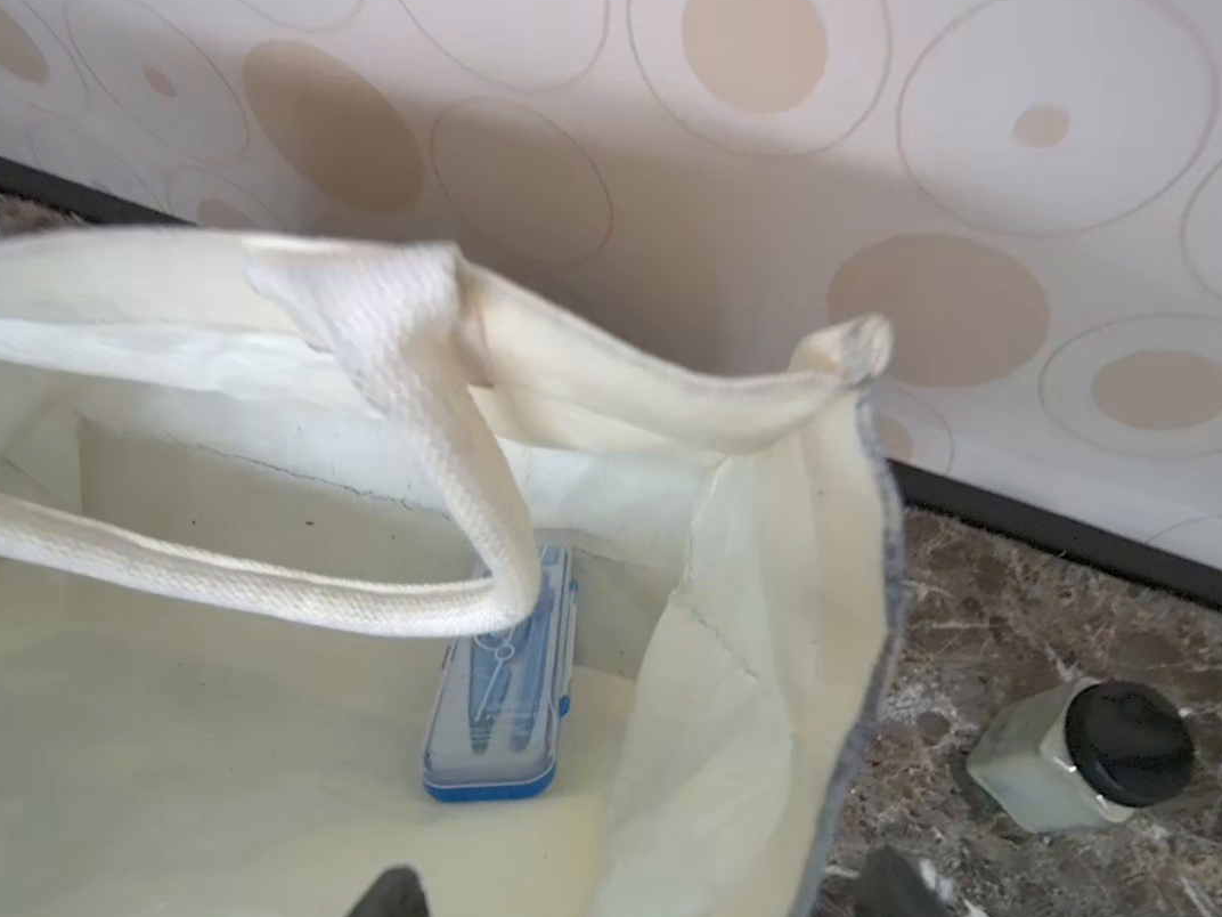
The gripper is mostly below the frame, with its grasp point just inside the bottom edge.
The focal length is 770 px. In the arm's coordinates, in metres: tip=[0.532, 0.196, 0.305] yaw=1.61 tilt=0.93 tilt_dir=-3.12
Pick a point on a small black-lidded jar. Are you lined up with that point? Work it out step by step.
Small black-lidded jar: at (1076, 753)
Going straight down, the gripper lands at: (629, 883)
Offset right in the picture: about 0.172 m
Offset up in the picture: about 0.043 m
Picture right, in the arm's axes = (cos(yaw), sin(yaw)) = (cos(1.61), sin(1.61)) = (-0.039, 0.999)
Picture up, in the arm's axes = (-sin(yaw), cos(yaw)) = (-0.999, -0.039)
Move = offset right * picture right + offset up * picture up = 0.172 * (-0.039, 0.999) + 0.043 * (-0.999, -0.039) = (-0.050, 0.170) m
Target = tip + move = (0.532, 0.196) + (-0.050, 0.170) = (0.482, 0.366) m
Length of the move = sqrt((-0.050)^2 + 0.170^2) = 0.177 m
Lined up (within 0.02 m)? 0.177 >= 0.02, so no
